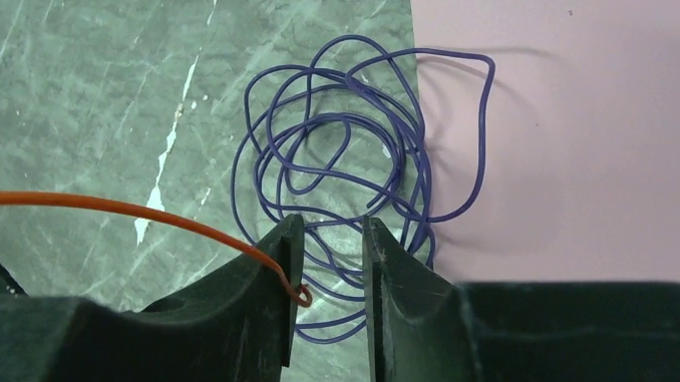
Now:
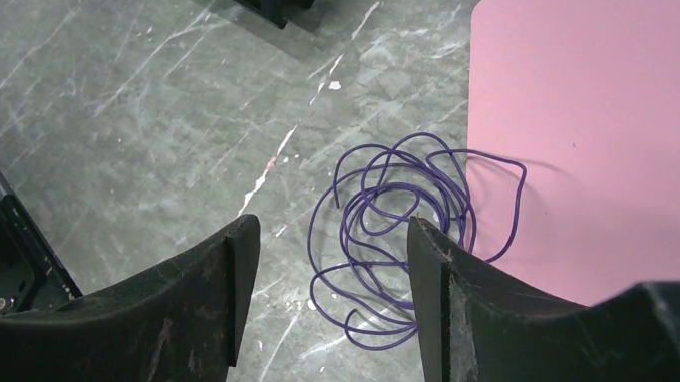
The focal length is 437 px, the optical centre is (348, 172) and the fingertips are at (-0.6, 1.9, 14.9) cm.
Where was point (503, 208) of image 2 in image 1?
[469, 127]
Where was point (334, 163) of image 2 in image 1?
[250, 99]
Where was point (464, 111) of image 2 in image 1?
out of view
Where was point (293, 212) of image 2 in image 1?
[214, 170]
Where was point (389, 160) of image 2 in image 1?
[312, 84]
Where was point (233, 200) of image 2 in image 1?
[147, 165]
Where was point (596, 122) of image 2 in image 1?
out of view
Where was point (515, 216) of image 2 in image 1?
[480, 143]
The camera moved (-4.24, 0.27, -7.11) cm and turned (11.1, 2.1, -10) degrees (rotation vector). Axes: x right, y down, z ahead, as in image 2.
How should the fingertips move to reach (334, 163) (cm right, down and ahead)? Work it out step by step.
Match in image 1: (250, 99)
Lens distortion: small
Without the rotation = (250, 99) rotated by (-11.1, -2.1, 10) degrees = (242, 167)
Disparity in x = 242 - 334 = -92 px
Pixels from centre = 242 - 348 = -106 px
Depth = (focal length × move right - pixels from centre × move ahead) / disparity = (437 × (-4.24) - (-106) × (-7.11)) / (-92) = (-1852.88 - 753.66) / (-92) = -2606.54 / (-92) = 28.3 cm
Right of the camera = (x - centre x) × depth / focal length = (334 - 348) × 28.3 / 437 = -0.9 cm
Down from the camera = (y - centre y) × depth / focal length = (163 - 172) × 28.3 / 437 = -0.6 cm
From the fingertips = (right, down, depth) - fingertips = (-0.9, -0.6, 28.3) - (-0.6, 1.9, 14.9) = (-0.3, -2.5, 13.4) cm
Between the fingers? no
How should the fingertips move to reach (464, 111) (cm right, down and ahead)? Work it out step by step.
Match in image 1: out of view, so can't triangulate
Depth ≈ 25.2 cm
Right of the camera = (x - centre x) × depth / focal length = (464 - 348) × 25.2 / 437 = 6.7 cm
Down from the camera = (y - centre y) × depth / focal length = (111 - 172) × 25.2 / 437 = -3.5 cm
From the fingertips = (right, down, depth) - fingertips = (6.7, -3.5, 25.2) - (-0.6, 1.9, 14.9) = (7.3, -5.4, 10.3) cm
Between the fingers? no
